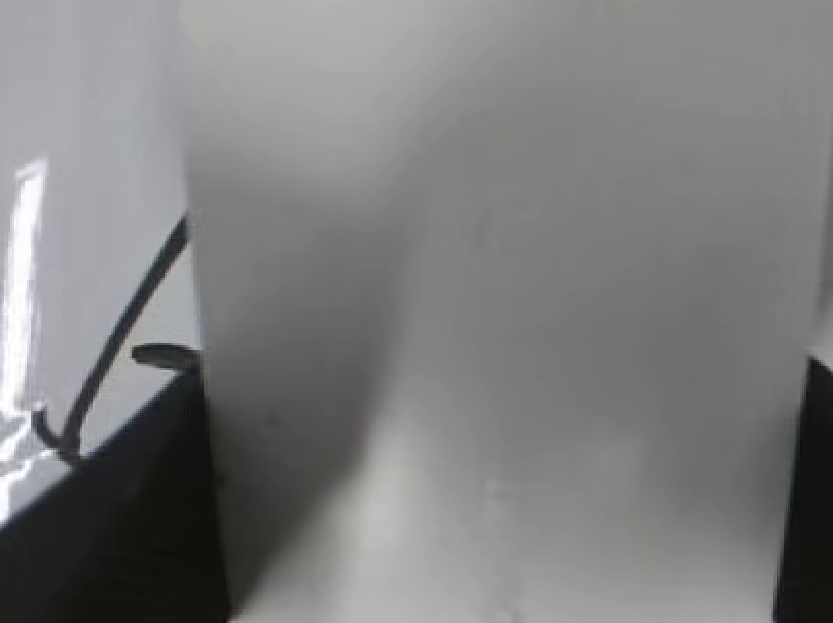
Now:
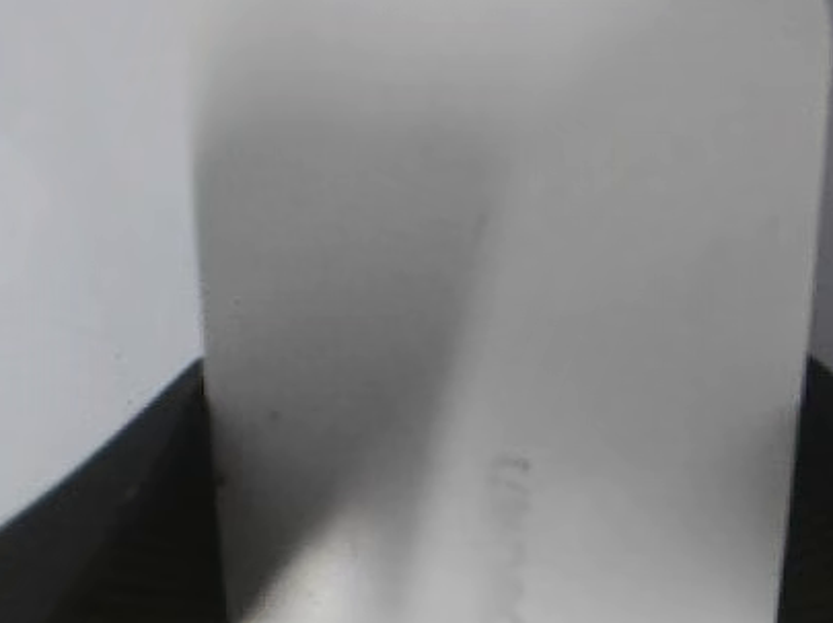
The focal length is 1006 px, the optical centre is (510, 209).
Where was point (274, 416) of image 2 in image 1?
moved
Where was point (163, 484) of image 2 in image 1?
on the gripper
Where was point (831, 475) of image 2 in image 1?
on the gripper
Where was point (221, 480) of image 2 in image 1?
on the gripper
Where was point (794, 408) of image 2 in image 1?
on the gripper
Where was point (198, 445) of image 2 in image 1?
on the gripper
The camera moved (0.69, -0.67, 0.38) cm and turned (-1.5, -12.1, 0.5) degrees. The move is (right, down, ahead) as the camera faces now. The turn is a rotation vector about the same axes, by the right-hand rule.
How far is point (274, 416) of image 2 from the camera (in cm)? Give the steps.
Same point in image 1: it moved, so can't triangulate
Estimated depth ≈ 10.0 cm
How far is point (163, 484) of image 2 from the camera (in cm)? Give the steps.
Same point in image 1: it moves with the camera, so can't triangulate
Estimated depth ≈ 9.0 cm
